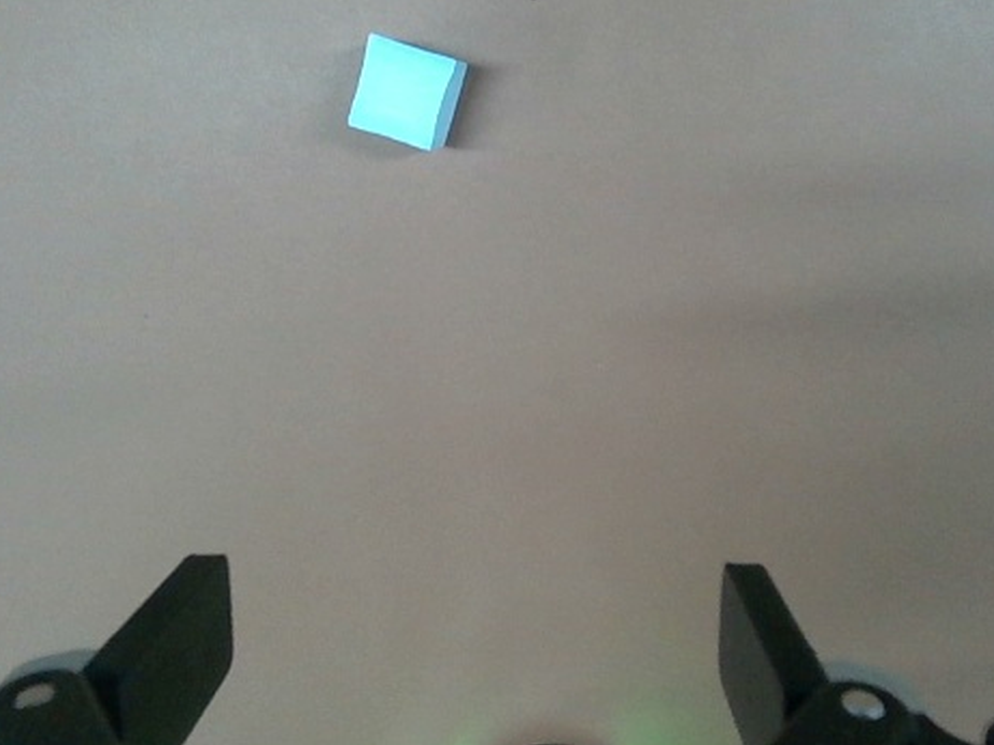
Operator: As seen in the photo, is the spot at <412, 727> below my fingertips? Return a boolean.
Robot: True
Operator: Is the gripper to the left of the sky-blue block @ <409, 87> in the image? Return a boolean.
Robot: False
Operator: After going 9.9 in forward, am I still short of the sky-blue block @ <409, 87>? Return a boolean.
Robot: True
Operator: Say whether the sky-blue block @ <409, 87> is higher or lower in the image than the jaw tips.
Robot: Higher
